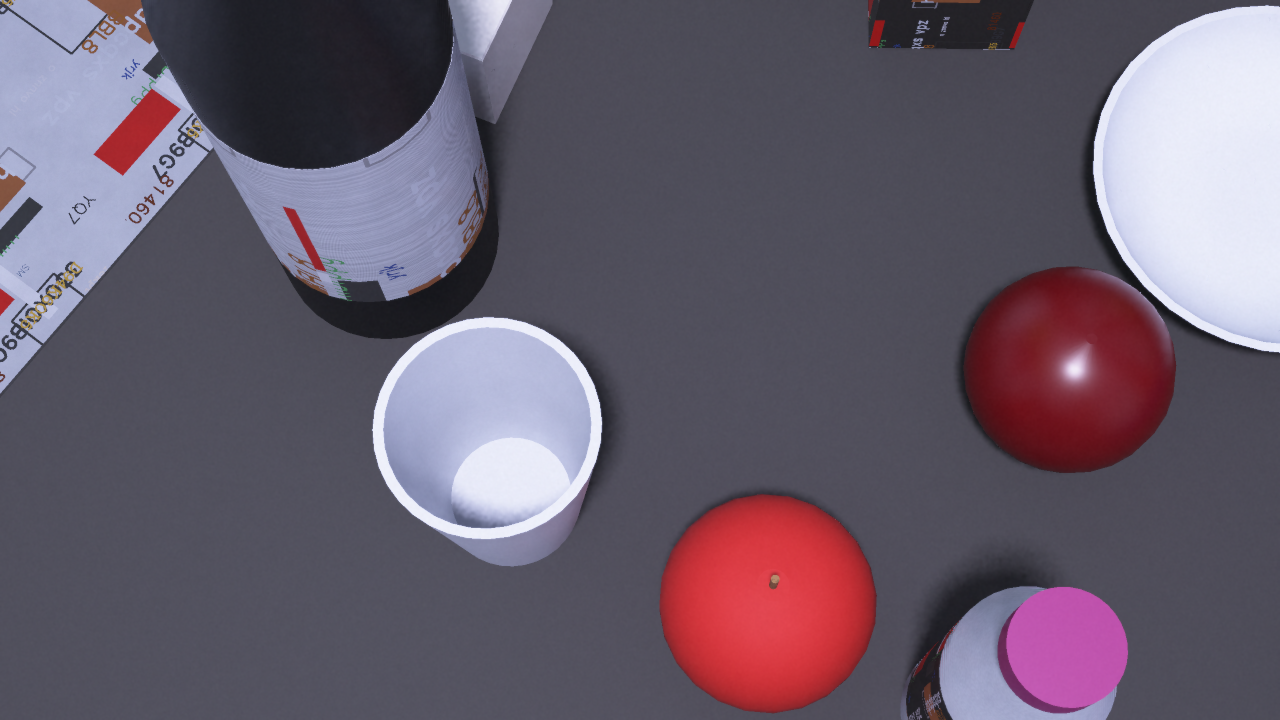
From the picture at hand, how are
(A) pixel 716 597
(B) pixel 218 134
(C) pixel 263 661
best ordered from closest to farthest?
(B) pixel 218 134 < (A) pixel 716 597 < (C) pixel 263 661

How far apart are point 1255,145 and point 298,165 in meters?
0.347

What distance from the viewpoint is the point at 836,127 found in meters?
0.662

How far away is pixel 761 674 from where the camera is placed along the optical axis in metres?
0.553

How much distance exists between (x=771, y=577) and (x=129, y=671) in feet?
0.719

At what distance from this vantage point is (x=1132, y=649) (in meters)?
0.607

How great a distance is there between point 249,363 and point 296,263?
6.9 centimetres

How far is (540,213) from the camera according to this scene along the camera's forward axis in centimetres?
65.3

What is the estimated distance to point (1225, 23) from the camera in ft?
2.105

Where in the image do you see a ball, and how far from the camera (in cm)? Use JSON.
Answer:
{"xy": [1070, 370], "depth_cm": 56.7}

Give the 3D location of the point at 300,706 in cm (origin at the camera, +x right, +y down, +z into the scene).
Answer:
(-11.0, 11.3, 60.4)

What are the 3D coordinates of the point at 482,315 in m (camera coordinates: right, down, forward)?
(-0.054, -0.015, 0.643)

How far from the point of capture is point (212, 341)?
2.102ft

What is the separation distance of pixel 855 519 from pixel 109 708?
252 mm

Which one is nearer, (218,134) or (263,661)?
(218,134)

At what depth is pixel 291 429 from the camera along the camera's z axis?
631 millimetres

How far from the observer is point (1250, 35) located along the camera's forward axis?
647 mm

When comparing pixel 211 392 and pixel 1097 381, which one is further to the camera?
pixel 211 392
